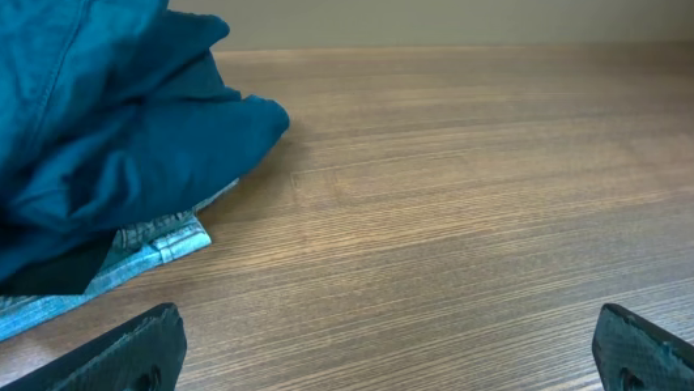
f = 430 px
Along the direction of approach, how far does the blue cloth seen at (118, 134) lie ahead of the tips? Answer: The blue cloth seen at (118, 134): 17.0 centimetres.
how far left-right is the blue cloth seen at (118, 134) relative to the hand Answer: Around 16.7 centimetres left.
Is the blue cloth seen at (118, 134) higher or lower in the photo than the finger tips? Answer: The blue cloth seen at (118, 134) is higher in the photo.
